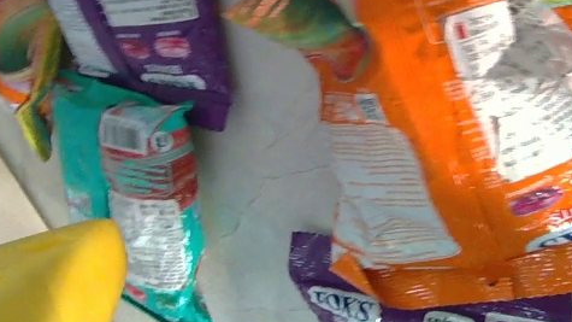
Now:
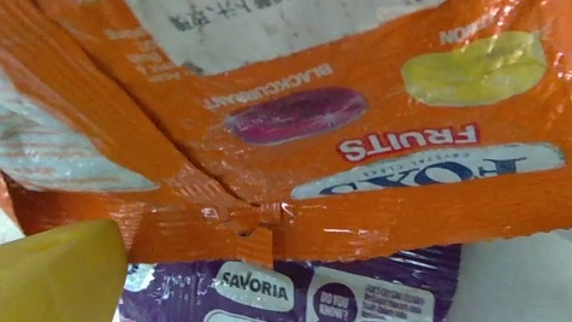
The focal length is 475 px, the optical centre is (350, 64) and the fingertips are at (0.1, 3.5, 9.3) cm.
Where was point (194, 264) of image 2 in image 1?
[409, 313]
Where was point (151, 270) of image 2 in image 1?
[378, 318]
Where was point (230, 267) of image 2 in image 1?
[433, 314]
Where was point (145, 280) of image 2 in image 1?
out of view
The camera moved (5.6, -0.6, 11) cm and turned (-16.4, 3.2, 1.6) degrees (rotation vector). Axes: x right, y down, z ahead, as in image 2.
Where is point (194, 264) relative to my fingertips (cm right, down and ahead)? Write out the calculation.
Match in image 1: (409, 313)
Lens distortion: small
Corrected for the turn = (409, 313) rotated by (16.4, -3.2, -1.6) degrees = (382, 157)
Disparity in x = 382 − 194 = 188 px
Pixels from centre = 382 − 350 = 32 px
Depth = (focal length × move right − pixels from centre × move ahead) ÷ disparity = (475 × 5.6 − 32 × 11) ÷ 188 = (2660 − 352) ÷ 188 = 2308 ÷ 188 = 12.3 cm
Right of the camera = (x − centre x) × depth ÷ focal length = (194 − 350) × 12.3 ÷ 475 = -4.0 cm
Down from the camera = (y − centre y) × depth ÷ focal length = (264 − 64) × 12.3 ÷ 475 = 5.2 cm
From the fingertips = (right, down, depth) − fingertips = (-4.0, 5.2, 12.3) − (0.1, 3.5, 9.3) = (-4.1, 1.7, 3.0) cm
Would closing now pinch that exact spot? no
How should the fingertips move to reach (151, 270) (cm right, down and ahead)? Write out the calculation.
Match in image 1: (378, 318)
Lens distortion: small
Corrected for the turn = (378, 318) rotated by (16.4, -3.2, -1.6) degrees = (354, 162)
Disparity in x = 354 − 151 = 203 px
Pixels from centre = 354 − 350 = 4 px
Depth = (focal length × move right − pixels from centre × move ahead) ÷ disparity = (475 × 5.6 − 4 × 11) ÷ 203 = (2660 − 44) ÷ 203 = 2616 ÷ 203 = 12.9 cm
Right of the camera = (x − centre x) × depth ÷ focal length = (151 − 350) × 12.9 ÷ 475 = -5.4 cm
Down from the camera = (y − centre y) × depth ÷ focal length = (270 − 64) × 12.9 ÷ 475 = 5.6 cm
From the fingertips = (right, down, depth) − fingertips = (-5.4, 5.6, 12.9) − (0.1, 3.5, 9.3) = (-5.5, 2.1, 3.6) cm
Would closing now pinch that exact spot? no
